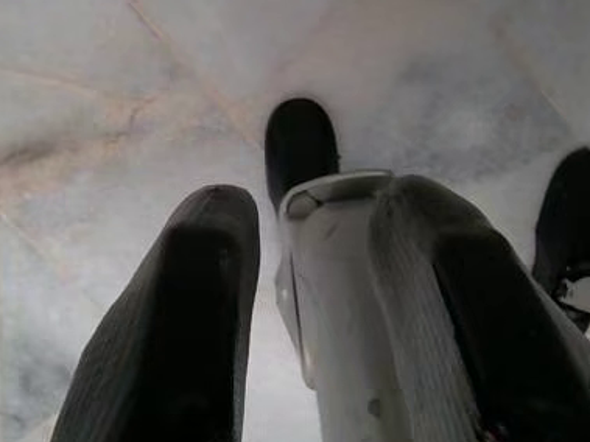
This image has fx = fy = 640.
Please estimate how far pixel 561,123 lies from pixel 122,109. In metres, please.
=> 0.45 meters
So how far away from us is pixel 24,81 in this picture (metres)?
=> 0.62 meters
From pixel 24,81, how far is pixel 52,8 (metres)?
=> 0.08 meters
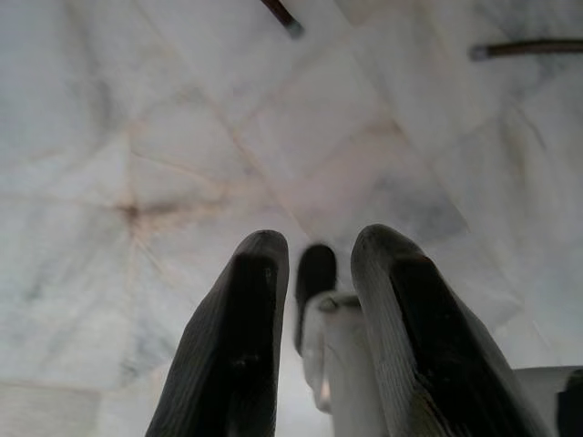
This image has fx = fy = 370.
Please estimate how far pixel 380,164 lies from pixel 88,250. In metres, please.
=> 0.54 meters
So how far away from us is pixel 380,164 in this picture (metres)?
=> 0.68 meters
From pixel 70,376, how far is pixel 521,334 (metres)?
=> 0.83 meters
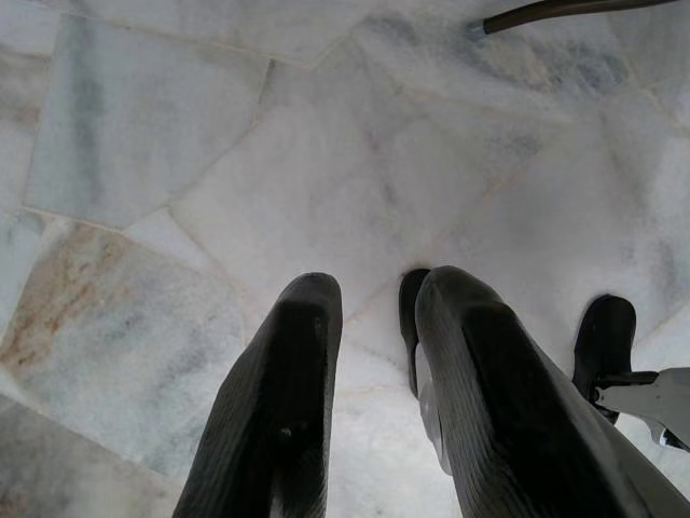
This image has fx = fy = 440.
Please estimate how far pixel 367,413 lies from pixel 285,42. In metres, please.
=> 0.58 meters
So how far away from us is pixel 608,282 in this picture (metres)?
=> 0.65 meters
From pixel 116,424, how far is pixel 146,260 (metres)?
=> 0.27 meters
